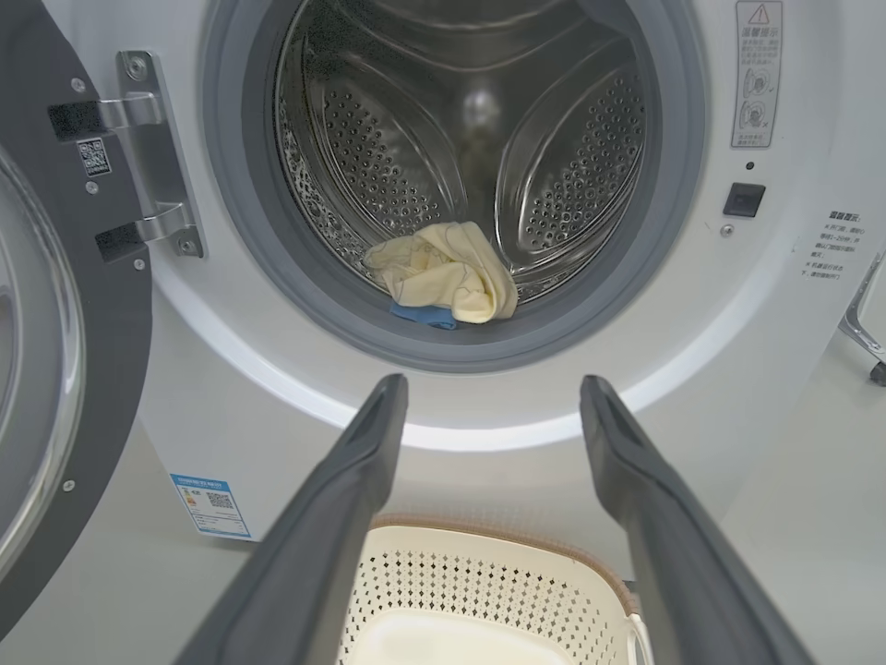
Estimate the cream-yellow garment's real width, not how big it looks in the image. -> approx. 4.0 inches
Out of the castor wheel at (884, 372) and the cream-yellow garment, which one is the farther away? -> the castor wheel
